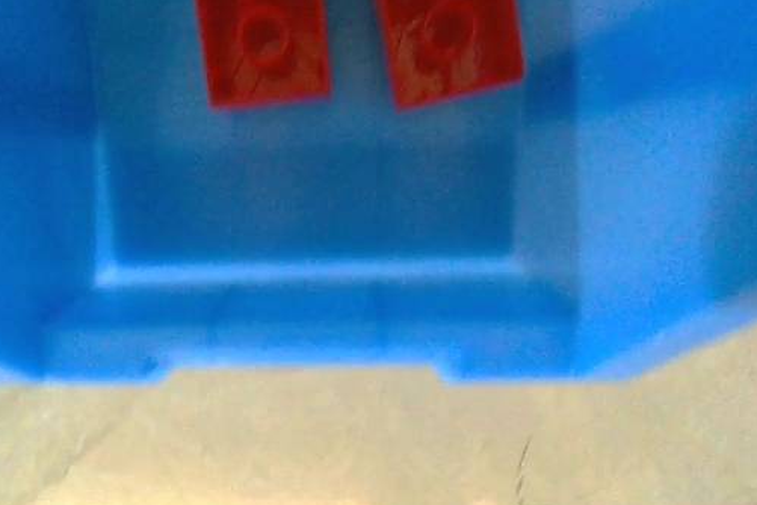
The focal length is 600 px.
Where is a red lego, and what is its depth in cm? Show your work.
Location: (262, 15)
Opposite edges: (201, 41), (326, 27)
Apparent span = sqrt((326 - 201)**2 + (41 - 27)**2) = 126 px
Real span ~ 3.2 cm
Depth = focal length * real span / apparent span = 600 * 3.2 / 126 = 15.2 cm
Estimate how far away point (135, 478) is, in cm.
21.7
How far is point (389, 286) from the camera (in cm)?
17.3
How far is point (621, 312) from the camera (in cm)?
11.3
